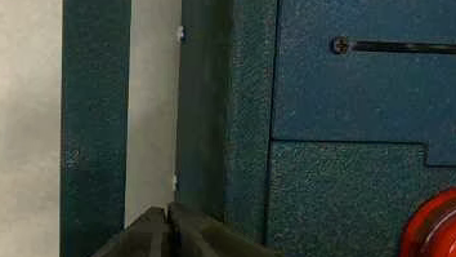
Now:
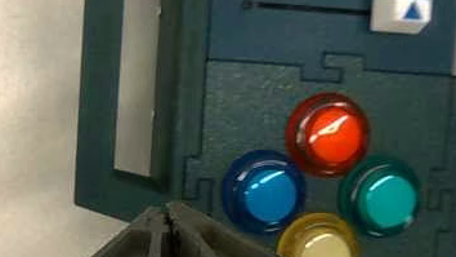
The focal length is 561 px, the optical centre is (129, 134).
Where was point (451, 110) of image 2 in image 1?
out of view
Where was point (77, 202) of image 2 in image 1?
out of view
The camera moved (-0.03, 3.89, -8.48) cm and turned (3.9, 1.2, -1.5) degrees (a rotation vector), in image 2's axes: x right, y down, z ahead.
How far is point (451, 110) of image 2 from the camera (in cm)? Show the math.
Same point in image 1: out of view, so can't triangulate
Estimated depth ~ 22.0 cm
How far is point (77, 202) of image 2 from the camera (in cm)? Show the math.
Same point in image 1: out of view, so can't triangulate
Estimated depth ~ 21.8 cm
